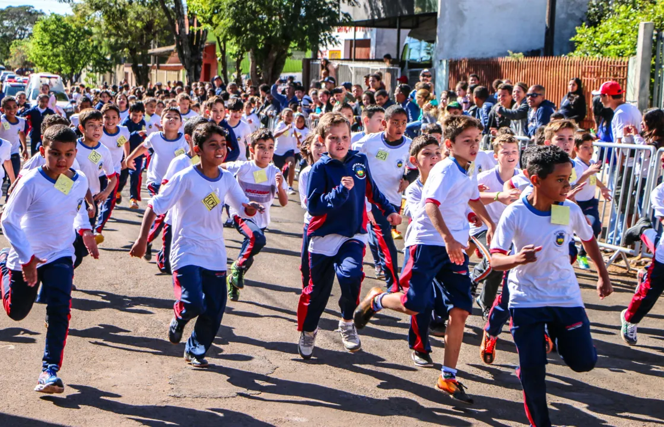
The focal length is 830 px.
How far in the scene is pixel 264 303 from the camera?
26.8ft

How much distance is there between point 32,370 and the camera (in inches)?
232

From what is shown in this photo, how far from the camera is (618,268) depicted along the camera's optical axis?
10125 millimetres

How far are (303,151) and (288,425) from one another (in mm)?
3937

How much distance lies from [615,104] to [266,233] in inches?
205

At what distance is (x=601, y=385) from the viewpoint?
19.6 ft

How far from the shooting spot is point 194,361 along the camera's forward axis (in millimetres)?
6062

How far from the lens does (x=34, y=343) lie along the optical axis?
6.53 m

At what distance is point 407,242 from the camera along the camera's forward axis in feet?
19.9

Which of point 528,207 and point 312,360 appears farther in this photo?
point 312,360

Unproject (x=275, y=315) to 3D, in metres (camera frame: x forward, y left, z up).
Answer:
(7.73, 0.52, -0.94)

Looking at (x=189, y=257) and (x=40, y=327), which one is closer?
(x=189, y=257)

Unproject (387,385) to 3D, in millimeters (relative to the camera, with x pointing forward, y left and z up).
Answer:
(5867, -389, -1209)

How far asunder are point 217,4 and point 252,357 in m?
25.1

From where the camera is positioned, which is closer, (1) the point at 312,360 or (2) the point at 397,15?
(1) the point at 312,360

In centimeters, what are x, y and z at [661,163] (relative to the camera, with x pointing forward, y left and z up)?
(961, -380, 57)

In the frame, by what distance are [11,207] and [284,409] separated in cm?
223

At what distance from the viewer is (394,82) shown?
83.2ft

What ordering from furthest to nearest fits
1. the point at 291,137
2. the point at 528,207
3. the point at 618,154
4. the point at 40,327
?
1. the point at 291,137
2. the point at 618,154
3. the point at 40,327
4. the point at 528,207

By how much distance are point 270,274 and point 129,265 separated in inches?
65.9

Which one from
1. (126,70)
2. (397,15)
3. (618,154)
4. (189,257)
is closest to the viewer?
(189,257)

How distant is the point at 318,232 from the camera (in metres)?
6.24

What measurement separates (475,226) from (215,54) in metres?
50.1
